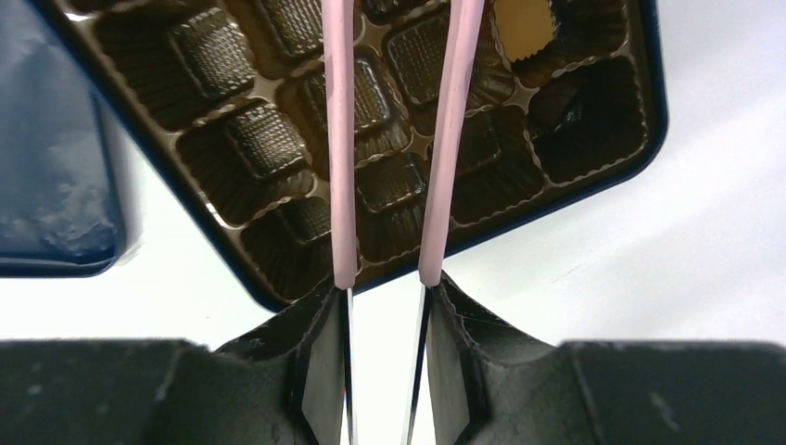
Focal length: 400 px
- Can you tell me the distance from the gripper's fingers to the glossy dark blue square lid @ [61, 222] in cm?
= 18.4
